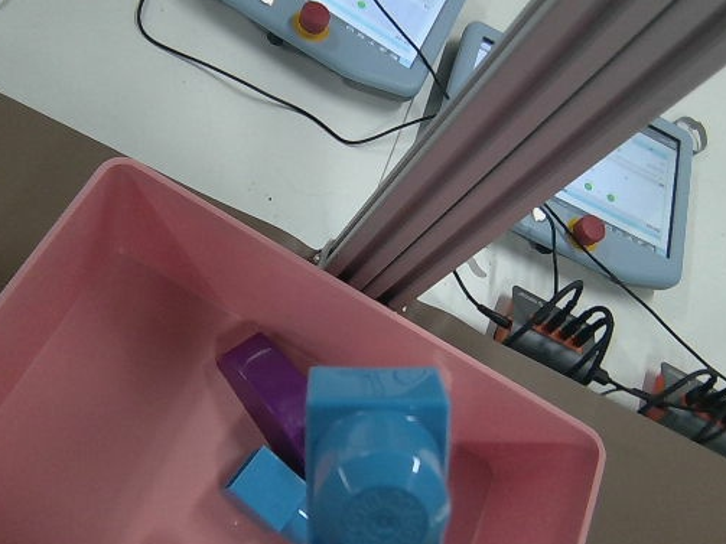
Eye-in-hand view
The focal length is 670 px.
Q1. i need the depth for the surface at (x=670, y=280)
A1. 71.1 cm

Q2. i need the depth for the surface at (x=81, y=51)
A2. 59.9 cm

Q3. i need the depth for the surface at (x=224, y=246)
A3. 38.0 cm

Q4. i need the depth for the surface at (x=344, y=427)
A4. 14.1 cm

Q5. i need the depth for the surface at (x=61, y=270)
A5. 35.4 cm

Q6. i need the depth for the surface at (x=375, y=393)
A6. 14.6 cm

